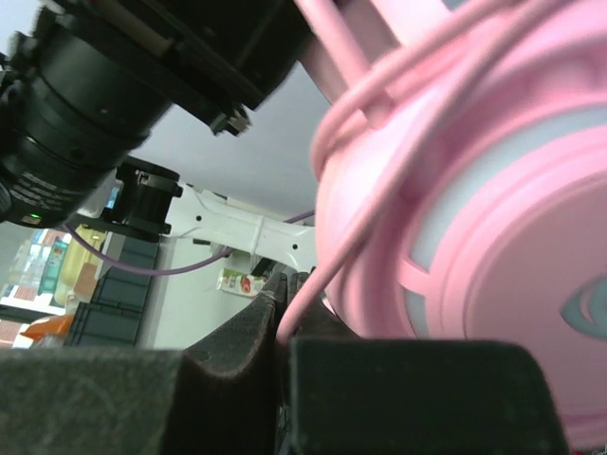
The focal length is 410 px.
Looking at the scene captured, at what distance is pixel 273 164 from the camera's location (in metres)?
0.82

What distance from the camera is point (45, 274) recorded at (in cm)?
246.5

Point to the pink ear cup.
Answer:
[562, 238]

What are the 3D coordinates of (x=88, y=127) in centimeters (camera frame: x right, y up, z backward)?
(-9.4, 4.4, -18.1)

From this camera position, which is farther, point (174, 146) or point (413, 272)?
point (174, 146)

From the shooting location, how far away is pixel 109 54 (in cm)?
15.4

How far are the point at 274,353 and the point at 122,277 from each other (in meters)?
2.64

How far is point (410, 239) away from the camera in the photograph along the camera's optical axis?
0.324 ft

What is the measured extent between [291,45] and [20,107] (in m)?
0.12

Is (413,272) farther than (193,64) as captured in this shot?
No

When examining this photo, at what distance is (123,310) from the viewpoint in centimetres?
234.6

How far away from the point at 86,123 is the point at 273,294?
0.413 ft

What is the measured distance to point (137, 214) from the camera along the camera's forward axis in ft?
1.54

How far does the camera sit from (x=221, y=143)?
30.62 inches

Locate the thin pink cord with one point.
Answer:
(366,224)

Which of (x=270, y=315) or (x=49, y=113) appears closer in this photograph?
(x=270, y=315)

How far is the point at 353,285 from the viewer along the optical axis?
0.10 metres

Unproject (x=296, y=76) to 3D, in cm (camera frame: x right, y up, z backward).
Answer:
(-1.1, 25.0, -68.2)

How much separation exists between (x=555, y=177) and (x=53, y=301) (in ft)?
9.41
